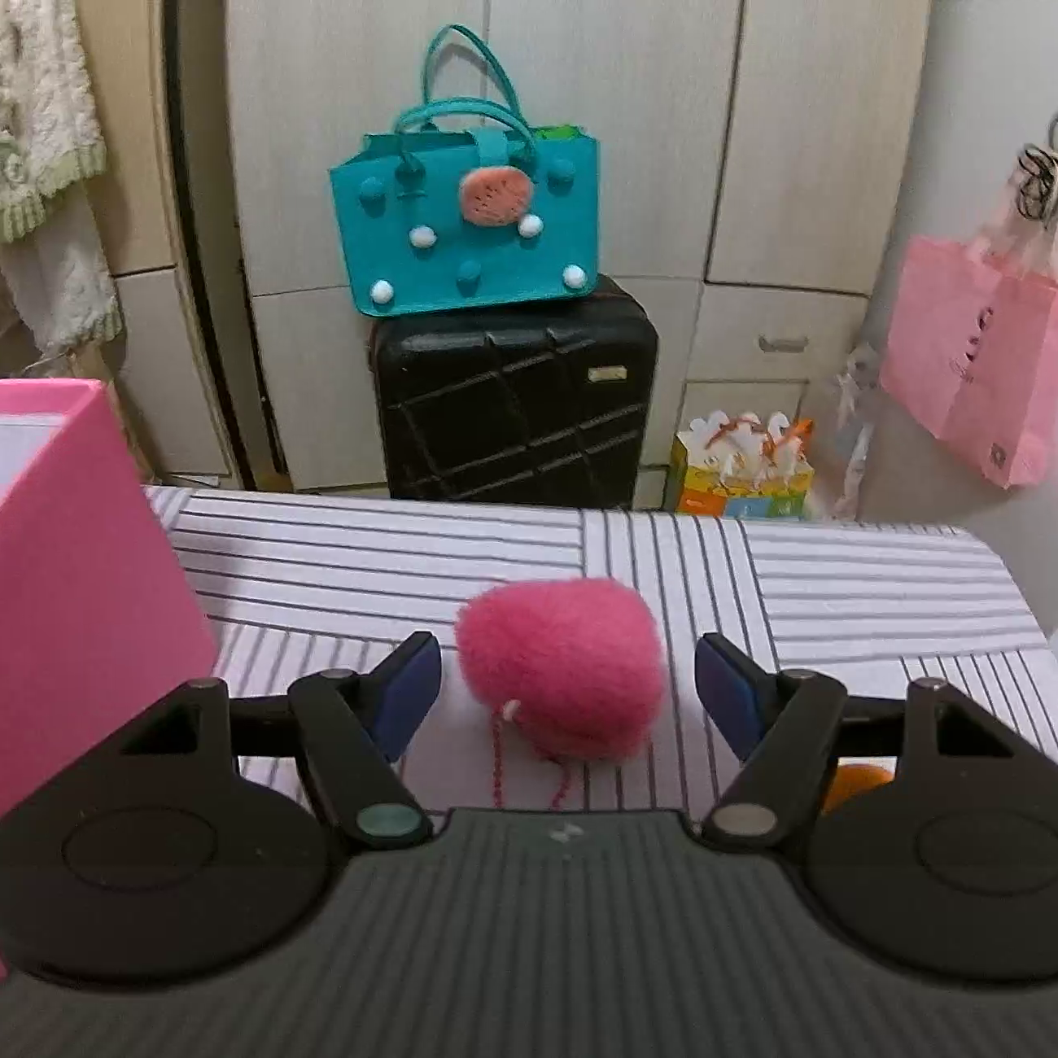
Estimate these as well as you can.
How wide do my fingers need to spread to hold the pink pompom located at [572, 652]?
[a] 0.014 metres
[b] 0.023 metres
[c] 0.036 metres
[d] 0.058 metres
[d] 0.058 metres
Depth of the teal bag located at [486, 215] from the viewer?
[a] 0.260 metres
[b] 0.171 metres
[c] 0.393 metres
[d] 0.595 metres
[d] 0.595 metres
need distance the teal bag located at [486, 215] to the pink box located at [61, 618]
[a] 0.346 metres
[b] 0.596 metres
[b] 0.596 metres
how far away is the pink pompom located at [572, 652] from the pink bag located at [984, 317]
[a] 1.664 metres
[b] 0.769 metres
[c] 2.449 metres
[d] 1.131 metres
[b] 0.769 metres
